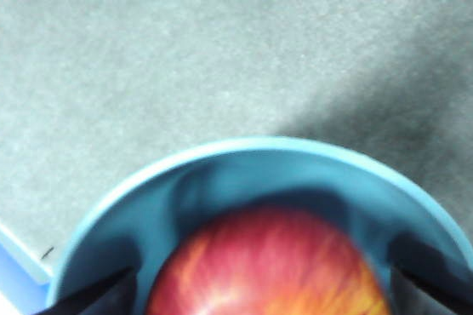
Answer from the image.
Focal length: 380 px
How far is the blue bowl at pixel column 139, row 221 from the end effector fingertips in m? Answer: roughly 0.047 metres
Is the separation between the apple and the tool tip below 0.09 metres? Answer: yep
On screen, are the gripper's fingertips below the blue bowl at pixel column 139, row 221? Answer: yep
